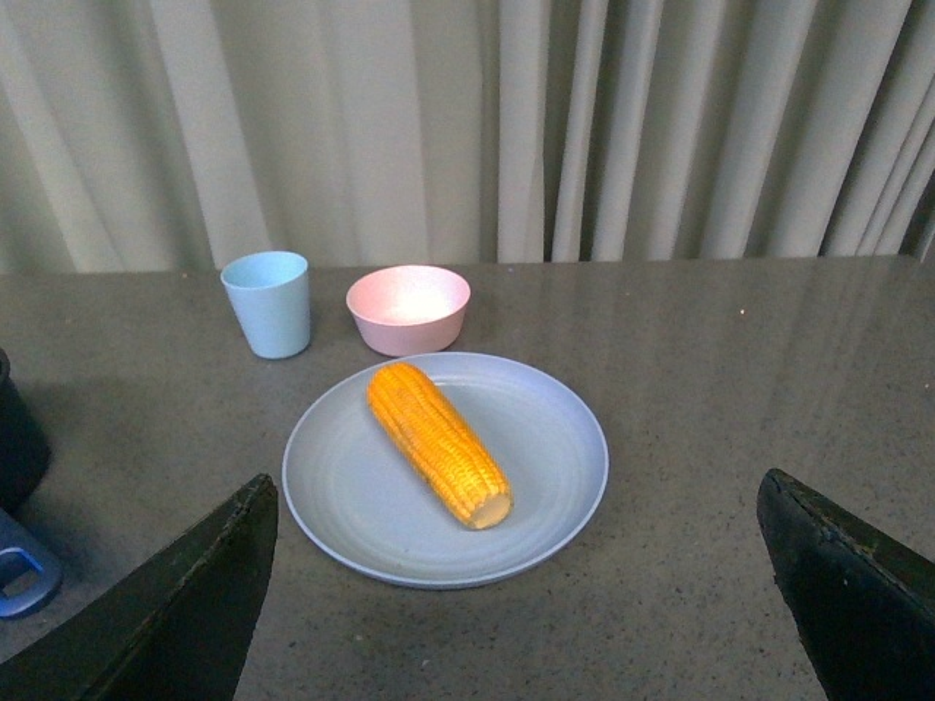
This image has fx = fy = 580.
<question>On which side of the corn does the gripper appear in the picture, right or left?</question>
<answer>right</answer>
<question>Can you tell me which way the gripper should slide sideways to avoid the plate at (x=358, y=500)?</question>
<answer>right</answer>
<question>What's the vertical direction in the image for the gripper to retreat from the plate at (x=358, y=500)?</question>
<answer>up</answer>
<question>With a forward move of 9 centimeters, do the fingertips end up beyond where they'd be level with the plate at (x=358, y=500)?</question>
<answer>no</answer>
